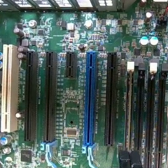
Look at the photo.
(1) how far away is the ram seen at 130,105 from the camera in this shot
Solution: 20 cm
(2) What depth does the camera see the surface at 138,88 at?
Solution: 20 cm
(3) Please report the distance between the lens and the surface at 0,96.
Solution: 23 cm
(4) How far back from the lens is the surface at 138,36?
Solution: 20 cm
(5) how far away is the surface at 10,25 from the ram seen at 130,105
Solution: 15 cm
